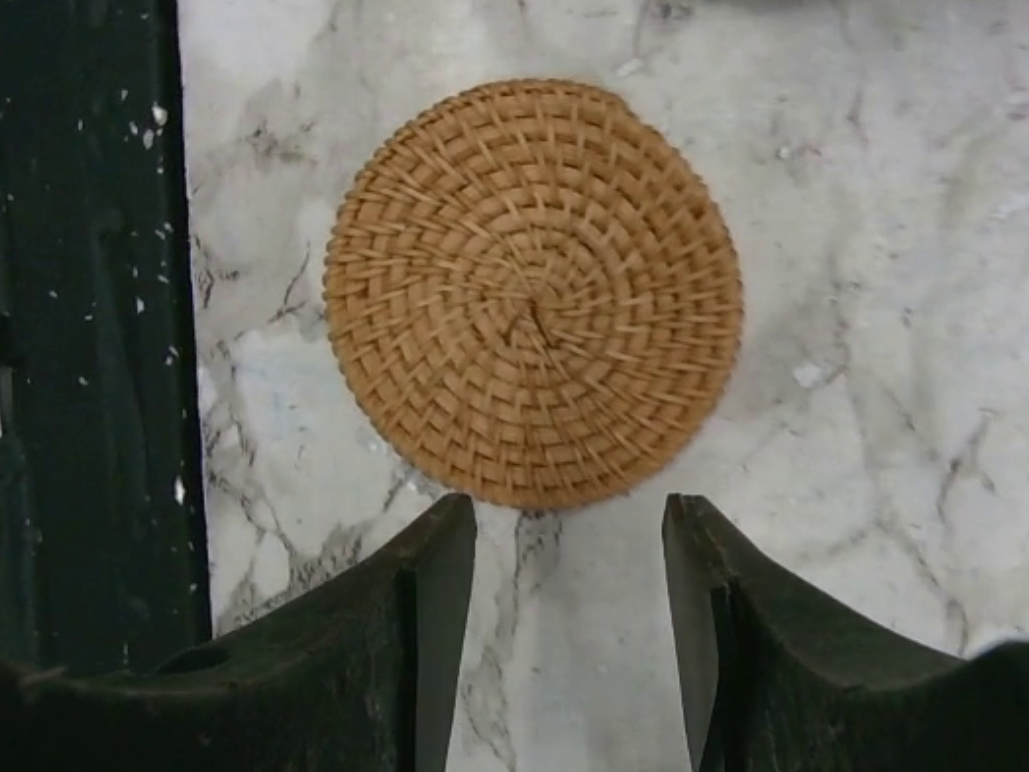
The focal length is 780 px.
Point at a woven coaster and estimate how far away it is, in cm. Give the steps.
Location: (533, 272)
Endpoints: (383, 146), (683, 446)
Span in pixels = √((683 - 383)² + (446 - 146)²) = 424 px
Real span ≈ 9.9 cm
Distance from the camera = focal length · real span / span in pixels = 780 · 9.9 / 424 = 18.2 cm
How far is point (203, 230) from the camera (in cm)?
18.5
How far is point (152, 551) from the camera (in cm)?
20.0
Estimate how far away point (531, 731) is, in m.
0.208
